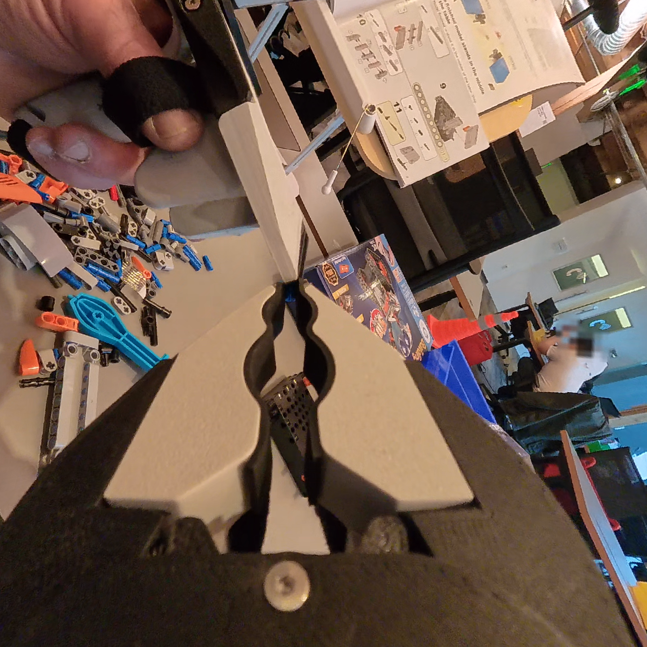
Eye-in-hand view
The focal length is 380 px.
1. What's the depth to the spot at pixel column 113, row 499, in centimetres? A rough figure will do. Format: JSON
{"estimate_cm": 6}
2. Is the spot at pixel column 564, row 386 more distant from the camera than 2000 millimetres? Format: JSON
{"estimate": true}
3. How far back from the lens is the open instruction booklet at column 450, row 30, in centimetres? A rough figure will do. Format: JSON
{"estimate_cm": 44}
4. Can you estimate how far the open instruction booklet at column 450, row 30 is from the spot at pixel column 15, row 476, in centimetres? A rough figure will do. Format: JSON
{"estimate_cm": 57}
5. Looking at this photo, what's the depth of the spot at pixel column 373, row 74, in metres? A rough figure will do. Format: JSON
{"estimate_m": 0.41}
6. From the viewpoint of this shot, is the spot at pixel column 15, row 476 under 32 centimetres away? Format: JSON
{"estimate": true}
